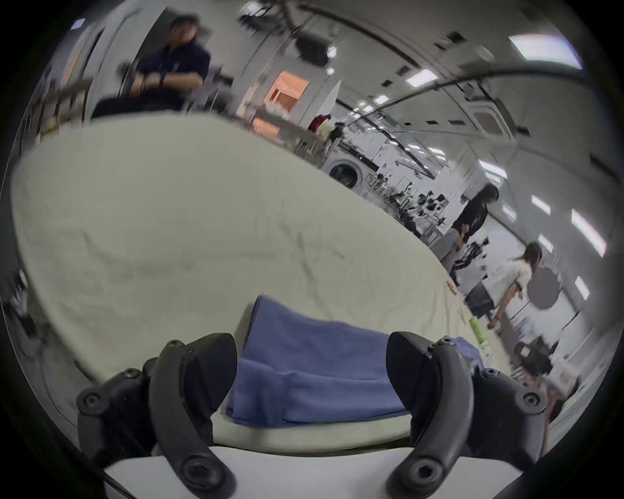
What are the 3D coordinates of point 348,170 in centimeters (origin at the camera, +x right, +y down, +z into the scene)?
(43.9, -95.8, 207.0)

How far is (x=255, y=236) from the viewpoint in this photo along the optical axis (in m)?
0.291

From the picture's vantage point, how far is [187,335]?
134mm

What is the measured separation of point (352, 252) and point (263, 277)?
0.865ft

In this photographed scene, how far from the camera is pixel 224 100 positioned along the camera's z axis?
408.2 cm

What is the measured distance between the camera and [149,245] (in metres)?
0.166

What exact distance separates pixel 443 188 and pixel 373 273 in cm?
759.0

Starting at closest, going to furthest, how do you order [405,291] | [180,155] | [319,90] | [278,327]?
[278,327], [180,155], [405,291], [319,90]

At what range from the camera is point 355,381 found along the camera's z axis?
7.51 inches

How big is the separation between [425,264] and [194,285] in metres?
0.995

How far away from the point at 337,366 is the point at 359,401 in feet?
0.184

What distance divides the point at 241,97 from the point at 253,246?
680.9 cm

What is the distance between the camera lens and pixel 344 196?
854 millimetres

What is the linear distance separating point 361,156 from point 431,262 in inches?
59.48

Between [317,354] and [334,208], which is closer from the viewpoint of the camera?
[317,354]

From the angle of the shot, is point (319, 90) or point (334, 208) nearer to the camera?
point (334, 208)

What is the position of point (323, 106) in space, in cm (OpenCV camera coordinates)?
(38.2, -517.0, 530.4)

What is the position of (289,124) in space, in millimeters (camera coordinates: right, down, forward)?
(-247, -1361, 1693)

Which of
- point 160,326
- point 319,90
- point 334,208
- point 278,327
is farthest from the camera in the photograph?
point 319,90

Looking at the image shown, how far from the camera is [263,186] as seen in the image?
44.2cm

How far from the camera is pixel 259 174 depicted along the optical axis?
493mm

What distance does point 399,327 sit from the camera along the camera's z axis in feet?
1.071
